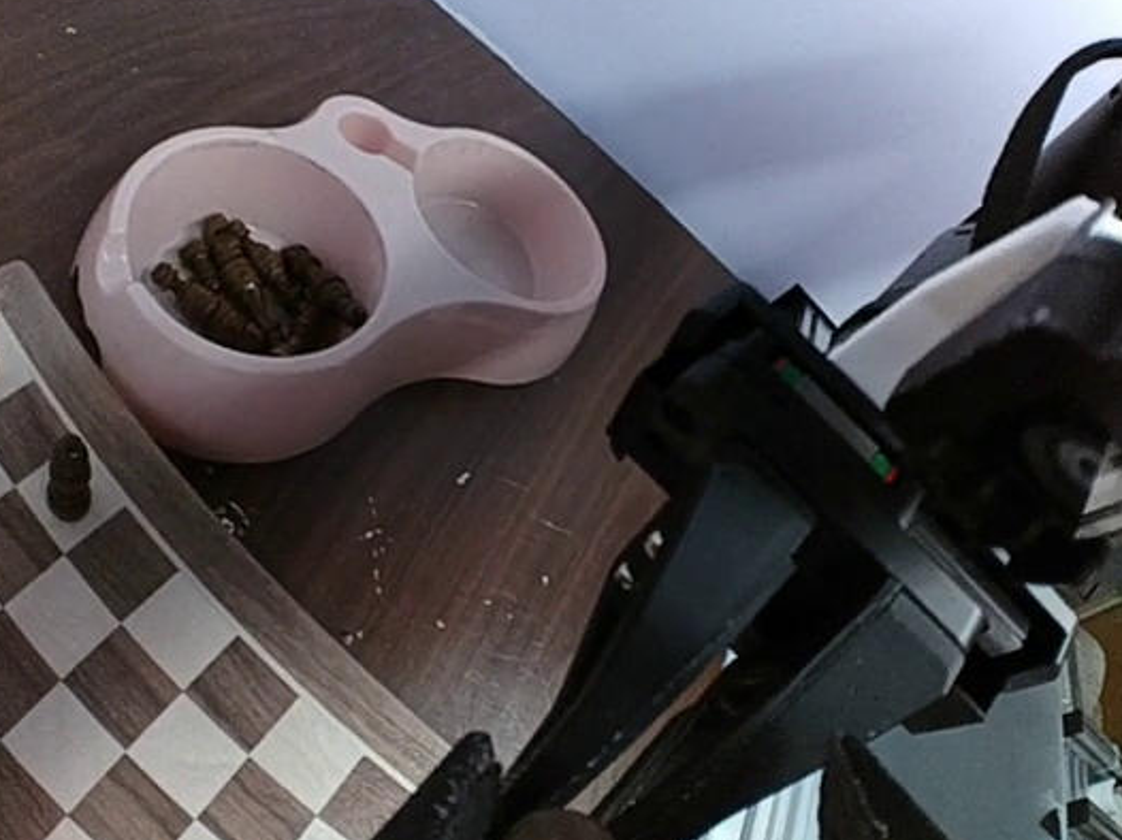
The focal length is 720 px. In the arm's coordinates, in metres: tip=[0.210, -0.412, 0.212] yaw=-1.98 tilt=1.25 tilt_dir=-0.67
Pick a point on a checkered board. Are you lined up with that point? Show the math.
Checkered board: pixel (139, 745)
Spot straight below the gripper: (612, 783)
Offset right in the image ≈ -0.069 m
Offset up in the image ≈ 0.007 m
Image right, in the arm's axes = (cos(yaw), sin(yaw)) = (cos(-1.98), sin(-1.98)) = (-0.398, -0.917)
Image up, in the arm's axes = (-sin(yaw), cos(yaw)) = (0.917, -0.398)
Move = offset right × image right + offset up × image up = -0.069 × (-0.398, -0.917) + 0.007 × (0.917, -0.398) = (0.034, 0.060) m
Target = tip + move = (0.210, -0.412) + (0.034, 0.060) = (0.244, -0.352) m
Length of the move = √(0.034² + 0.060²) = 0.069 m
Lined up (within 0.02 m)? 0.069 ≥ 0.02, so no
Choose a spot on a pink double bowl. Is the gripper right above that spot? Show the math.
Pink double bowl: pixel (419, 250)
Spot straight below the gripper: (612, 783)
Offset right in the image ≈ -0.035 m
Offset up in the image ≈ 0.247 m
Image right, in the arm's axes = (cos(yaw), sin(yaw)) = (cos(-1.98), sin(-1.98)) = (-0.398, -0.917)
Image up, in the arm's axes = (-sin(yaw), cos(yaw)) = (0.917, -0.398)
Move = offset right × image right + offset up × image up = -0.035 × (-0.398, -0.917) + 0.247 × (0.917, -0.398) = (0.240, -0.066) m
Target = tip + move = (0.210, -0.412) + (0.240, -0.066) = (0.450, -0.478) m
Length of the move = √(0.240² + (-0.066)²) = 0.249 m
Lined up (within 0.02 m)? 0.249 ≥ 0.02, so no
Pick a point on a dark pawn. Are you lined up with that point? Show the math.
Dark pawn: pixel (69, 472)
Spot straight below the gripper: (612, 783)
Offset right in the image ≈ -0.119 m
Offset up in the image ≈ 0.071 m
Image right, in the arm's axes = (cos(yaw), sin(yaw)) = (cos(-1.98), sin(-1.98)) = (-0.398, -0.917)
Image up, in the arm's axes = (-sin(yaw), cos(yaw)) = (0.917, -0.398)
Move = offset right × image right + offset up × image up = -0.119 × (-0.398, -0.917) + 0.071 × (0.917, -0.398) = (0.112, 0.081) m
Target = tip + move = (0.210, -0.412) + (0.112, 0.081) = (0.322, -0.331) m
Length of the move = √(0.112² + 0.081²) = 0.138 m
Lined up (within 0.02 m)? 0.138 ≥ 0.02, so no
